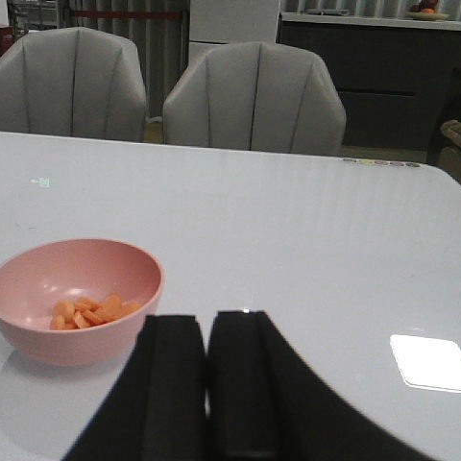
(1) Please report the left/right offset of the bowl at pixel <94, 268> from the gripper. Use centimeters.
Solution: Left by 9.6 cm.
(2) How far forward of the tool tip is the bowl at pixel <94, 268>, along the tool axis, in centimeters?
Solution: 28.4 cm.
